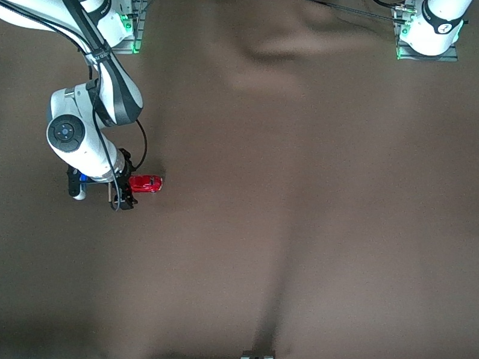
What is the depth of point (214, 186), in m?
1.108
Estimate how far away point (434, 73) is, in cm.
122.4
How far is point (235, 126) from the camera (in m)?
1.167
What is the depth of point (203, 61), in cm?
123.7
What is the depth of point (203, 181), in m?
1.111
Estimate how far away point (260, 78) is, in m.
1.212
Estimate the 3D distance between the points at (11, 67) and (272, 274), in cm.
103.9
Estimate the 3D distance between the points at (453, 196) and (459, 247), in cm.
14.4
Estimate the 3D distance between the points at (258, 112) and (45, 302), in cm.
77.4
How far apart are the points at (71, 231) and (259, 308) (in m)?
0.549
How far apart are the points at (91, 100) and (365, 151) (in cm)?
73.8
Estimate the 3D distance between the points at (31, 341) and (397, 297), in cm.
93.1
